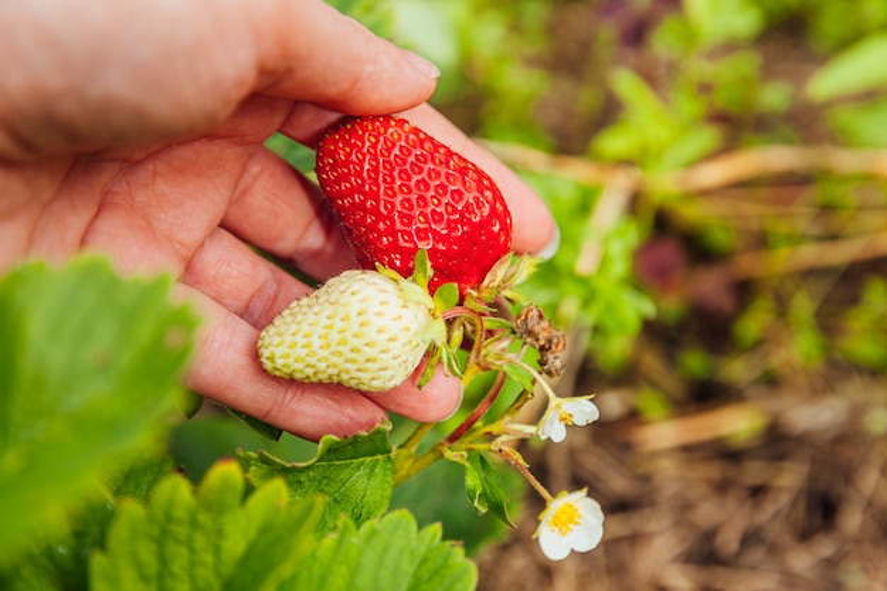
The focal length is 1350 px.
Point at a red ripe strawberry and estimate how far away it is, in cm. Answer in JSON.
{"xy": [413, 200], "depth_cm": 26.8}
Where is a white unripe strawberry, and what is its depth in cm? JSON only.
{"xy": [353, 332], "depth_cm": 25.1}
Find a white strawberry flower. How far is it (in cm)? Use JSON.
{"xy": [570, 525], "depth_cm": 25.6}
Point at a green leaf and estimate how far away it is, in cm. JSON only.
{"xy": [336, 475], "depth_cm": 25.6}
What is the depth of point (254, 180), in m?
0.30
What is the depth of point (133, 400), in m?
0.19
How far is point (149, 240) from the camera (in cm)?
28.0
